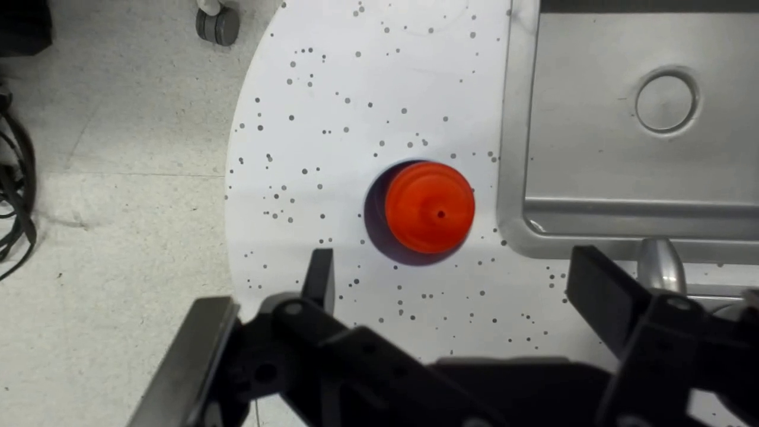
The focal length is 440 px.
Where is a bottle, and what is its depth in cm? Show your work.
Pixel: (429, 207)
Endpoints: (427, 254), (432, 161)
Size in the image = √((432 − 427)² + (254 − 161)²) = 93 px
Real size ≈ 3.4 cm
Depth = focal length × real size ÷ size in the image = 440 × 3.4 ÷ 93 = 16.1 cm
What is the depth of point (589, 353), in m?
0.264
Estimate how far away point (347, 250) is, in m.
0.256
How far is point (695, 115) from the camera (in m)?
0.294
